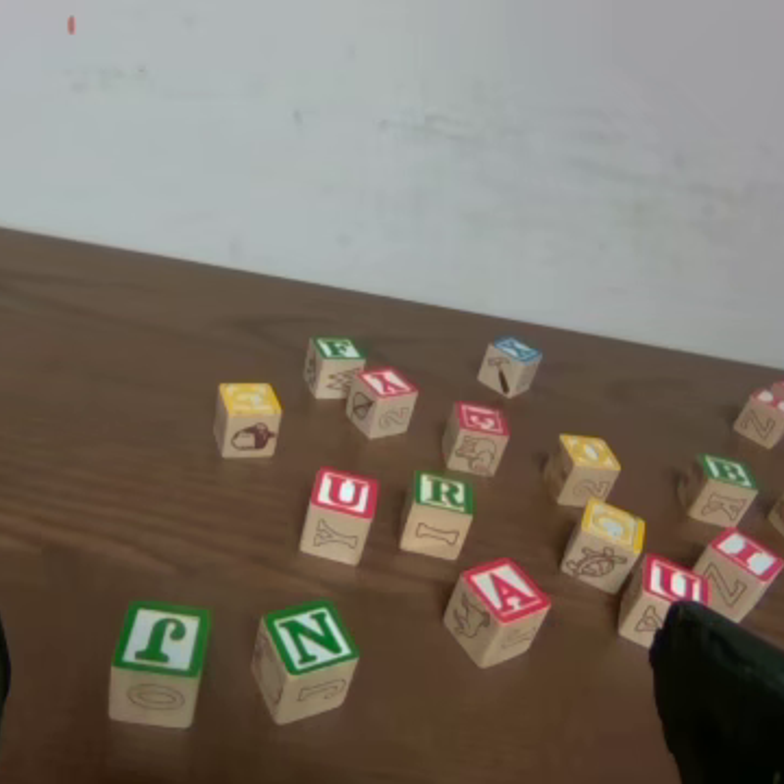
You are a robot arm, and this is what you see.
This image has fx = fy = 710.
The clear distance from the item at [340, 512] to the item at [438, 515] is 15 millimeters.
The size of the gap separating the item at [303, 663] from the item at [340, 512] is 56 millimeters.
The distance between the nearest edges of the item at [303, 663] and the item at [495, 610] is 59 millimeters.
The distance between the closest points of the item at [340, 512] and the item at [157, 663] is 79 millimeters.
